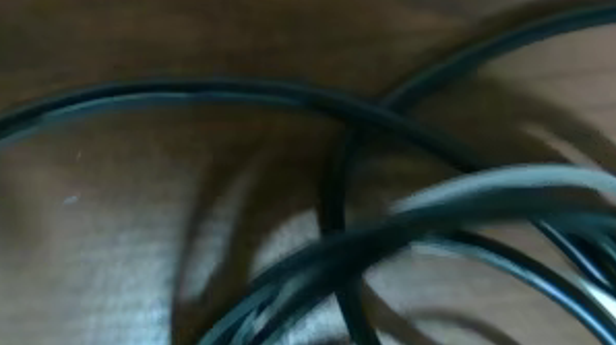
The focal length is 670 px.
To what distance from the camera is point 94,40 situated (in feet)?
0.388

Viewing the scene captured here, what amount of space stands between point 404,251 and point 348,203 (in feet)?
0.049

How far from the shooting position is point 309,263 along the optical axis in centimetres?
12.0

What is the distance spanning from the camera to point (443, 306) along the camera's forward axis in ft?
0.449

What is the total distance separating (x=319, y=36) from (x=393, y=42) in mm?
14

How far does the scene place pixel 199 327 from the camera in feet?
0.426

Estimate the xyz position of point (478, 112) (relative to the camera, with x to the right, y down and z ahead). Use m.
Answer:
(0.031, -0.011, 0.132)

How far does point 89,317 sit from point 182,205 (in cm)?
2.9

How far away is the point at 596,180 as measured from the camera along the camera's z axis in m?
0.131

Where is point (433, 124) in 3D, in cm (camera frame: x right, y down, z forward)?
(2.3, -0.8, 13.0)

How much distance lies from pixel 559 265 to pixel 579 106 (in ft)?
0.101

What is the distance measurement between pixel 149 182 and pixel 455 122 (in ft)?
0.191

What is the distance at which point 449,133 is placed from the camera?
0.430 feet

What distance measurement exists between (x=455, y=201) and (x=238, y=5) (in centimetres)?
5.2

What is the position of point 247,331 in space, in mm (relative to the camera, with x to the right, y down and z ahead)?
(-12, 30, 125)

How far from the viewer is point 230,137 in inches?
4.91

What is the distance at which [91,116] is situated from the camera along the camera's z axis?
0.120m

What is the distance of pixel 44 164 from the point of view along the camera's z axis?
4.73 inches
